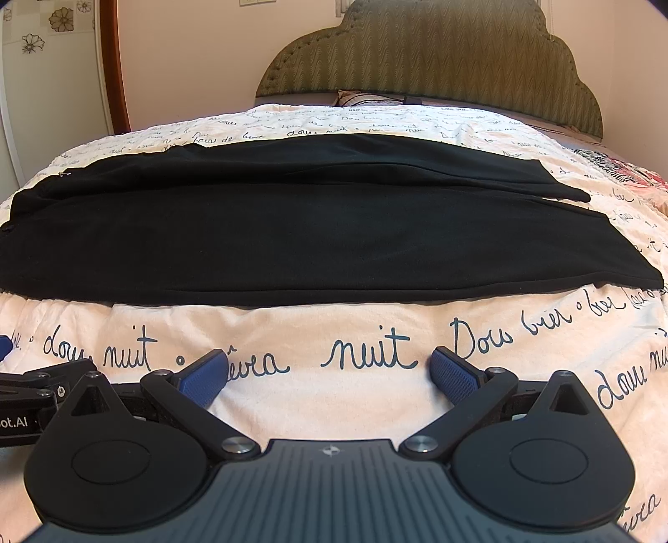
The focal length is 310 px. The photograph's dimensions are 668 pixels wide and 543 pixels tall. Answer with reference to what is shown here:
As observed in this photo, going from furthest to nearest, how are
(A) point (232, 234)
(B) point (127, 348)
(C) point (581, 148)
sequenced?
(C) point (581, 148) > (A) point (232, 234) > (B) point (127, 348)

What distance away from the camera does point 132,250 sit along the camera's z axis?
0.20 metres

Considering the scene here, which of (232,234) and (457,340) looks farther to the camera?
(232,234)

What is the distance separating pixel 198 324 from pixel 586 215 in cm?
37.3

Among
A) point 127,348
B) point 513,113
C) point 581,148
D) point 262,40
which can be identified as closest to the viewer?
point 127,348

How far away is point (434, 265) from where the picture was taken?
186 mm

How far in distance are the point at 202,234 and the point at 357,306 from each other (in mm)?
131

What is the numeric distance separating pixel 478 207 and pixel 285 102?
133.9cm

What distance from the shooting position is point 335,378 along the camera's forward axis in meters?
0.13

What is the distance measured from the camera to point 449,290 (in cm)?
16.8

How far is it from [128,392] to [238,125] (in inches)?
21.66

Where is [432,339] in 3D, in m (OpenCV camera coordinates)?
(0.051, 0.030, 0.153)

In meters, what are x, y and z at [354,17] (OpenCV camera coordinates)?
(0.097, -1.171, 1.021)

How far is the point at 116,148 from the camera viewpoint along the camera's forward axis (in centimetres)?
48.5

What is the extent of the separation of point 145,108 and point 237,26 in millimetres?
623

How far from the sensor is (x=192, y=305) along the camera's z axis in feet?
0.52

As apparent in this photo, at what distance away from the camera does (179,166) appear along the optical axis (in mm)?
297

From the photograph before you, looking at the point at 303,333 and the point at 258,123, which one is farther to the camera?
the point at 258,123

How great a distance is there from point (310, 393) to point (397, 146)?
311 millimetres

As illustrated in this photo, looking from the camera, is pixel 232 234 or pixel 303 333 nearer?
pixel 303 333

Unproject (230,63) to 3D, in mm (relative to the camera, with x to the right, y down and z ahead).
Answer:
(-477, -1016, 1142)

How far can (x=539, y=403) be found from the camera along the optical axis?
2.59 inches

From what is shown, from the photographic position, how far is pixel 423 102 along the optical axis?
43.42 inches
